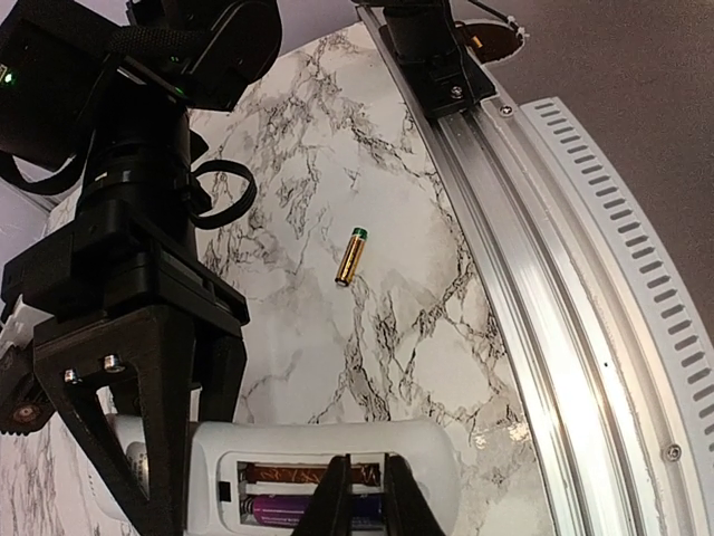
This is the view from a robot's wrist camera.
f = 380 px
### Is the dark blue-purple battery located at (x=273, y=510) higher or lower than the gripper's aim point in the wrist camera, and by what distance? Use a full sentence.
Measured in the wrist cam image, the dark blue-purple battery located at (x=273, y=510)'s vertical distance from the end effector's aim line is 2.0 centimeters down.

### Guess how far the dark blue-purple battery located at (x=273, y=510) is from the lens. Use a full sentence.
Along the camera's viewing axis, the dark blue-purple battery located at (x=273, y=510) is 9.8 centimeters out.

### Work out how far the gripper fingertips are from the gold battery located at (x=346, y=274). Use a full sentence.
Distance from the claw tips to the gold battery located at (x=346, y=274) is estimated at 17.6 centimeters.

### left or right for the dark blue-purple battery located at (x=273, y=510)
Use a full sentence.
The dark blue-purple battery located at (x=273, y=510) is positioned to the gripper's left.

